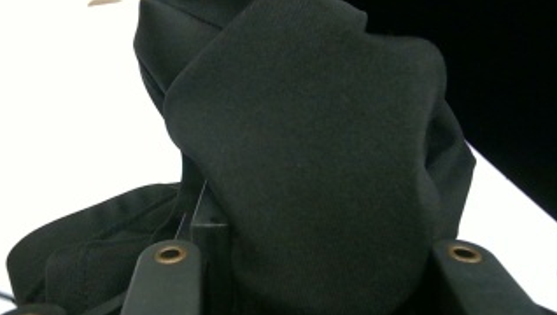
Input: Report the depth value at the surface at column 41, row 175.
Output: 240 millimetres.
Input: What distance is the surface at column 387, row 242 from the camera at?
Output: 74 millimetres.
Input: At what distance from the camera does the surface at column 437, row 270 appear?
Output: 71 millimetres.
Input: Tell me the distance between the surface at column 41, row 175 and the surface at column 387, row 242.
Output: 242 millimetres.
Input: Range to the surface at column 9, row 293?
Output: 197 millimetres.
